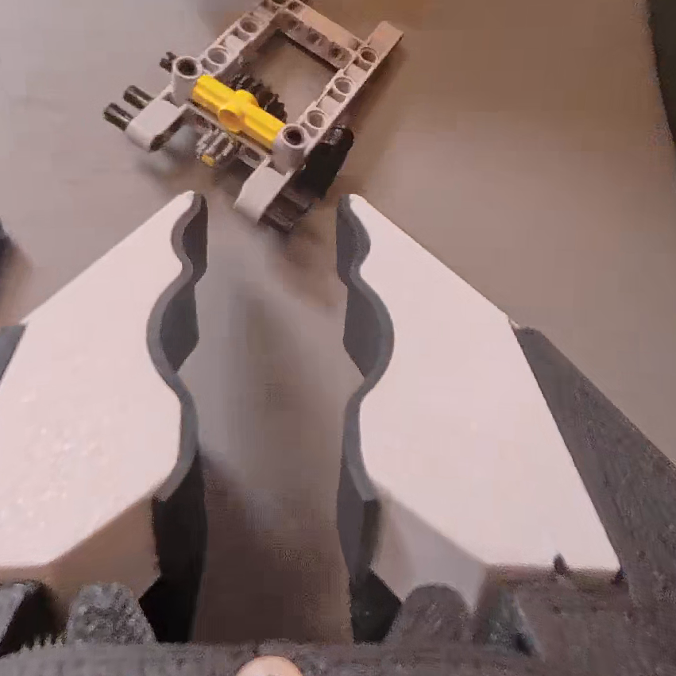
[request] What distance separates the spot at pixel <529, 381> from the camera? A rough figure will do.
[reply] about 9 cm
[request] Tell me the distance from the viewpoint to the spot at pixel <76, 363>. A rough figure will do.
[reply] about 9 cm
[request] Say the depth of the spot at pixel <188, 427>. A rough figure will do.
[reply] about 8 cm
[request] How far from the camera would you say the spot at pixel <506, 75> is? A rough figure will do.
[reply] about 21 cm
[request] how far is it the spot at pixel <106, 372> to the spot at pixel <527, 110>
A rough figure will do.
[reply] about 18 cm
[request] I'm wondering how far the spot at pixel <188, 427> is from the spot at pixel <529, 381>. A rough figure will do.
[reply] about 5 cm
